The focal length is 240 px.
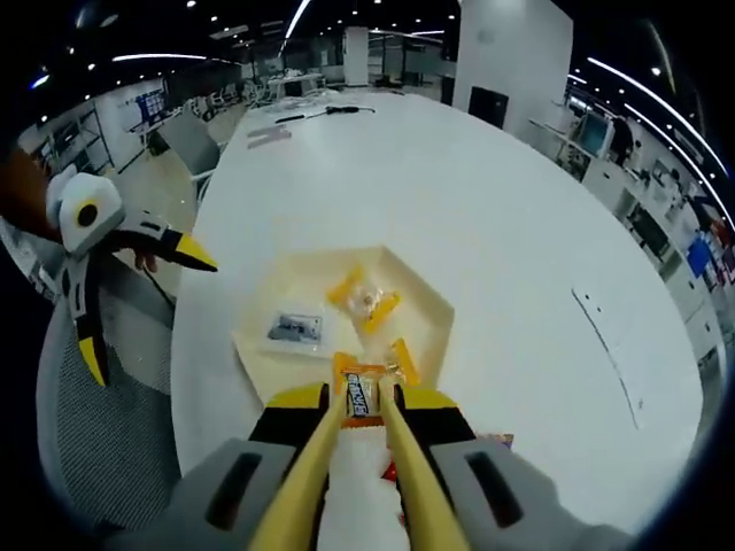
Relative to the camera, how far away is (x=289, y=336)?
0.746 ft

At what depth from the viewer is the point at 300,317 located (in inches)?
9.41

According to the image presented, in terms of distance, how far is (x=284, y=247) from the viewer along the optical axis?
329 millimetres

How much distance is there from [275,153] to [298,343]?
0.550 m

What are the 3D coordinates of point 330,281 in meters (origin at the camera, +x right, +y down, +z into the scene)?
(-0.039, 0.004, 0.281)

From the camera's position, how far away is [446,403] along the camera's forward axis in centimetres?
8.2

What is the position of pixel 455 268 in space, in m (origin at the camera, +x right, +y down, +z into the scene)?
(0.122, -0.014, 0.308)

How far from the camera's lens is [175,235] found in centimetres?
18.1

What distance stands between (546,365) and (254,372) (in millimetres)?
321

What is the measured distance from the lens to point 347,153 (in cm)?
53.8

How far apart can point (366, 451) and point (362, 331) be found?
11.9 cm

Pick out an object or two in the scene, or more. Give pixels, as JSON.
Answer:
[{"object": "open office", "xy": [310, 70]}]

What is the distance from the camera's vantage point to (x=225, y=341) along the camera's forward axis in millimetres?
237

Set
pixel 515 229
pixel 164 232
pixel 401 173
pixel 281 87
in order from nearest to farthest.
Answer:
pixel 164 232 < pixel 515 229 < pixel 401 173 < pixel 281 87

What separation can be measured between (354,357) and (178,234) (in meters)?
0.211

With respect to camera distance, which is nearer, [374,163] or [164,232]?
[164,232]

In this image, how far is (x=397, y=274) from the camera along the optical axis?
271 mm

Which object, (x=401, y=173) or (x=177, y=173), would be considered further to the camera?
(x=177, y=173)
